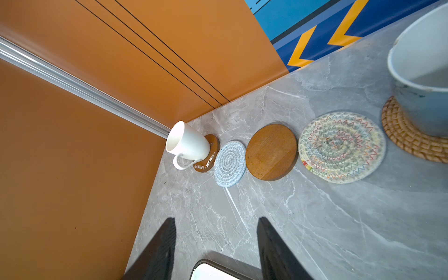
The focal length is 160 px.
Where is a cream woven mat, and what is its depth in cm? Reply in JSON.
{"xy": [342, 145], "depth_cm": 23.0}
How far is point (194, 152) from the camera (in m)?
0.404
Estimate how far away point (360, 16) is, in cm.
27.6
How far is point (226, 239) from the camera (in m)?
0.310
